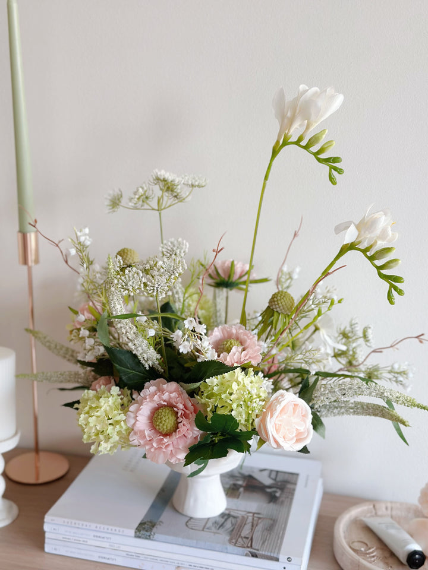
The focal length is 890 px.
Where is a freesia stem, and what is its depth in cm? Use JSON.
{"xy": [253, 247], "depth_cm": 103.9}
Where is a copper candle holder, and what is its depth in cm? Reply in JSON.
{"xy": [33, 459], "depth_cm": 132.0}
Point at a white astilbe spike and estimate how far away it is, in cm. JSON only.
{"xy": [126, 324], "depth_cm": 100.3}
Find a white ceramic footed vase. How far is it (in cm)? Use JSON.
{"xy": [203, 487], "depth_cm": 110.7}
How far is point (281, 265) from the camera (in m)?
1.20
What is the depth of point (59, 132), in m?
1.23
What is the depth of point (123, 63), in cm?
118.2
